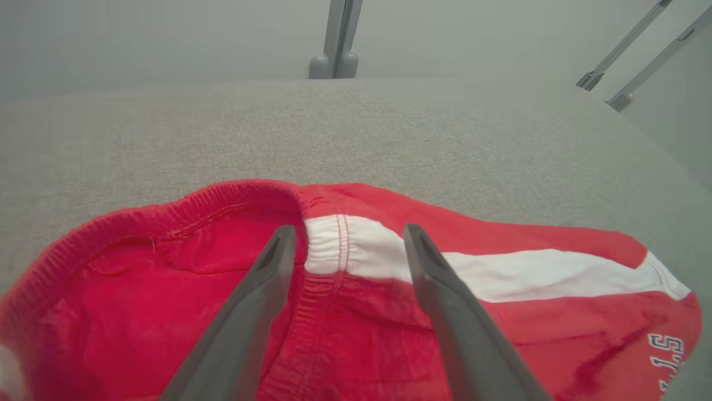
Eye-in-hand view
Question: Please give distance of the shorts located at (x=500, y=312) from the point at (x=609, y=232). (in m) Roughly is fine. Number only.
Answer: 0.15

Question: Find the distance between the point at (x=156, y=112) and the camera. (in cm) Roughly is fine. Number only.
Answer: 21

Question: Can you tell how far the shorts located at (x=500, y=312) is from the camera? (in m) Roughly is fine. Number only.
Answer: 0.15

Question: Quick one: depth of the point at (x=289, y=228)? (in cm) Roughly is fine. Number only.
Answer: 10

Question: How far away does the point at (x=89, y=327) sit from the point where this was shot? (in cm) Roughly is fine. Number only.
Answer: 11

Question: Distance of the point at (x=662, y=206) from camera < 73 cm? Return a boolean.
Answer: True

